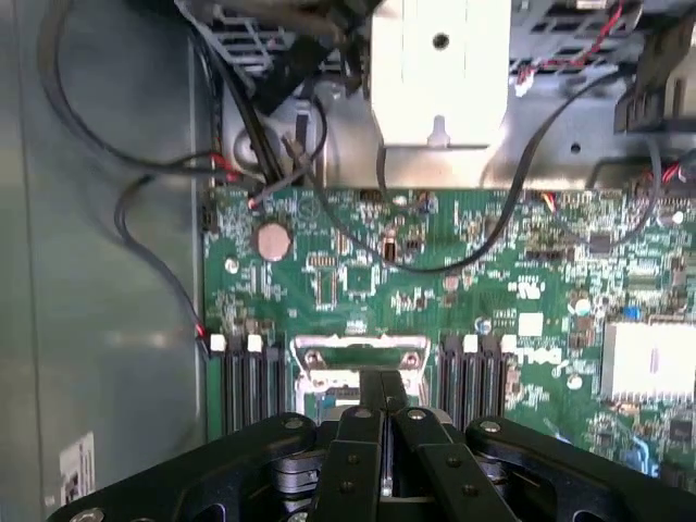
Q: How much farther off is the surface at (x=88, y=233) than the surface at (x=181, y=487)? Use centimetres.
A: 7.0
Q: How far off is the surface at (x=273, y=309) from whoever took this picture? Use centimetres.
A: 24.8
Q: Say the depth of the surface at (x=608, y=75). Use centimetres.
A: 21.8
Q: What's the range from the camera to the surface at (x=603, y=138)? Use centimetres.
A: 24.5
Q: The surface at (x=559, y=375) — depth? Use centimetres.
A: 24.4
